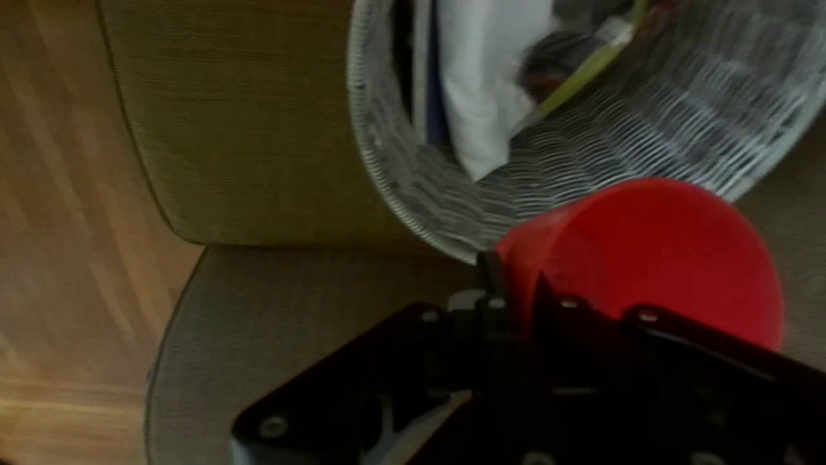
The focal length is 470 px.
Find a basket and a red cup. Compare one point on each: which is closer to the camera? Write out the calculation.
Basket: at (695, 113), depth ~ 32.2 cm
Red cup: at (649, 244), depth ~ 18.7 cm
Depths: 18.7 < 32.2
Closer to the camera: red cup
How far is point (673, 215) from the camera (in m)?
0.173
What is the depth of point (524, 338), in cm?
10.5
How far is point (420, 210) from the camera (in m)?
0.338
